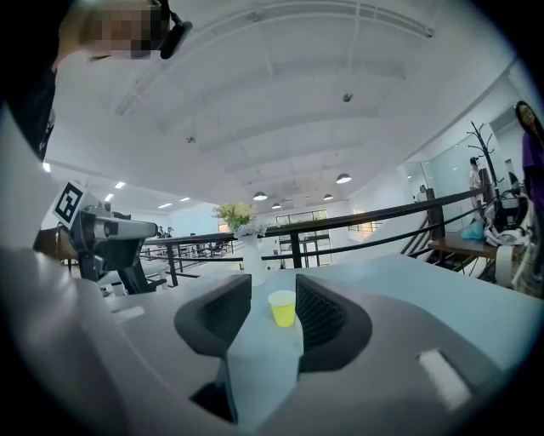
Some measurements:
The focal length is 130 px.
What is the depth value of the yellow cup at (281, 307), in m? 0.27 meters
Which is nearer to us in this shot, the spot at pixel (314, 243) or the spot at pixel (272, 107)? the spot at pixel (272, 107)
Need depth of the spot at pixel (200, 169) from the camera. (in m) 3.88 meters
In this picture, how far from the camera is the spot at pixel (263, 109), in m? 2.52 meters
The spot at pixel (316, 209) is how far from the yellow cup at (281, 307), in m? 6.98 meters
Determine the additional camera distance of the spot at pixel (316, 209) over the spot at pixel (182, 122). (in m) 4.61 meters
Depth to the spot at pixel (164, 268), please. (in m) 1.01 meters
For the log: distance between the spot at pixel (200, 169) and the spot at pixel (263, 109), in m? 2.78 meters
